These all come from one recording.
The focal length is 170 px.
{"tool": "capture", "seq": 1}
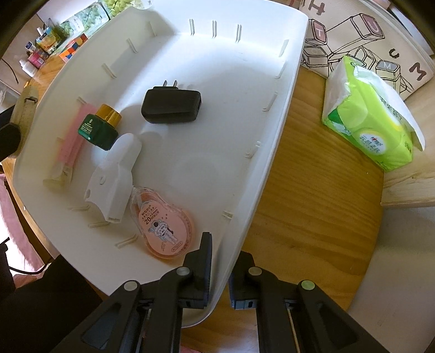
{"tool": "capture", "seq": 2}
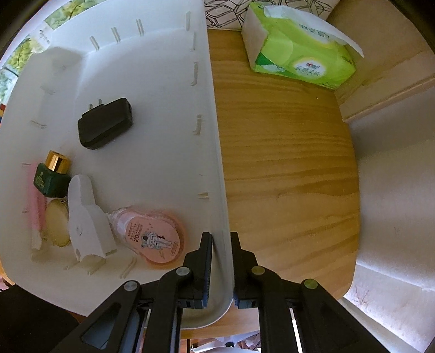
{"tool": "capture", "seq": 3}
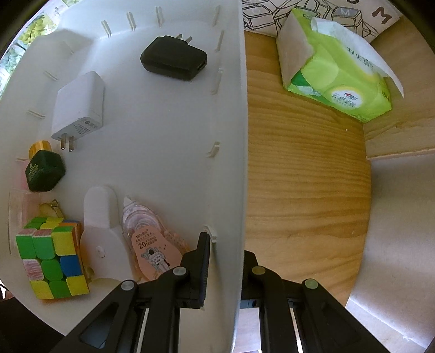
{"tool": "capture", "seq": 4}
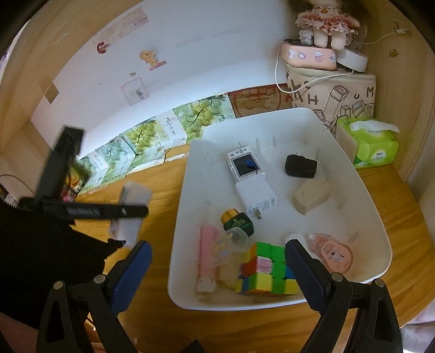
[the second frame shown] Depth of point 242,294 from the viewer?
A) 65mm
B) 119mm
A) 65mm
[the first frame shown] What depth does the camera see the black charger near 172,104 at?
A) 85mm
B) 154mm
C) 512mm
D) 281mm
B) 154mm
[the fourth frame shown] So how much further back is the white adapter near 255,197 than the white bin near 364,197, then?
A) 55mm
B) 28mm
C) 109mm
C) 109mm
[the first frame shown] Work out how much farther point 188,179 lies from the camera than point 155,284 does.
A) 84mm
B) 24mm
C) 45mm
A) 84mm
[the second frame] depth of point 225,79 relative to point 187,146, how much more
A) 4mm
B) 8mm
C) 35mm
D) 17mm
C) 35mm
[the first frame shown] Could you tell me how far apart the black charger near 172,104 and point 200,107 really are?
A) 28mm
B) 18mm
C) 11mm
A) 28mm
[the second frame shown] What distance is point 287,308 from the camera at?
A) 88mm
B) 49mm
B) 49mm
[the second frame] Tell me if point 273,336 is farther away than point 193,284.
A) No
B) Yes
A) No
